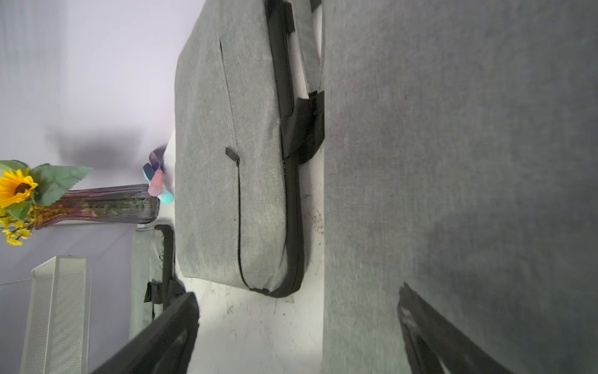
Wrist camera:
Given the surface at (263, 23) and the surface at (355, 109), return the one farther from the camera.
The surface at (263, 23).

How far off is the surface at (499, 299) from whoever took this picture? [cm]
~8.9 cm.

Does the surface at (226, 221) or the surface at (410, 87) sit farther from the camera?
The surface at (226, 221).

Is the separation between the surface at (285, 120) and the camera under 10 cm?
No.

The surface at (336, 337) — depth? [cm]
~14.6 cm.

what is distance between the surface at (355, 109) and the surface at (336, 337)
[cm]
~14.7 cm.

